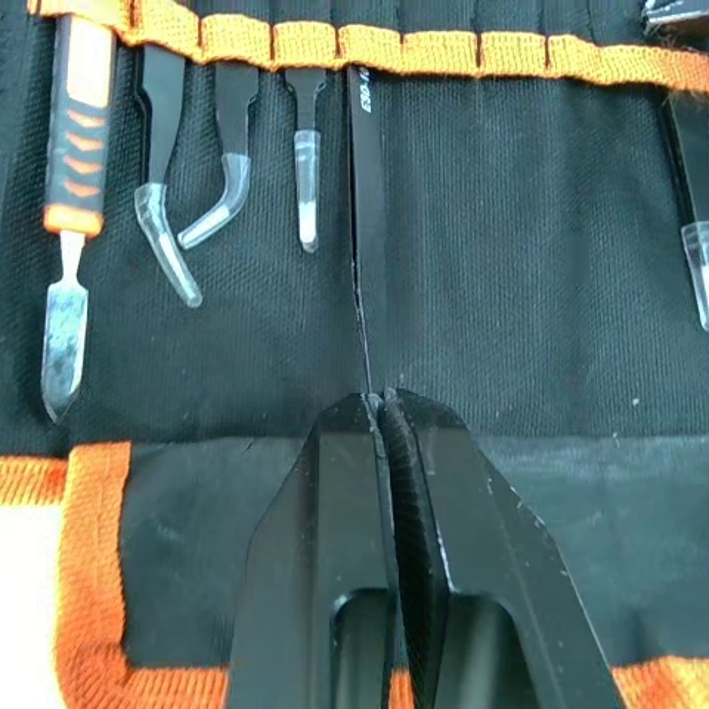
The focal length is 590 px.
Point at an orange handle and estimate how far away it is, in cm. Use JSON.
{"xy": [84, 50], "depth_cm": 11.5}
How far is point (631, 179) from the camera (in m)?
0.137
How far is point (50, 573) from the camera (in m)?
0.104
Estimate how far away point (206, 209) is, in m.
0.120
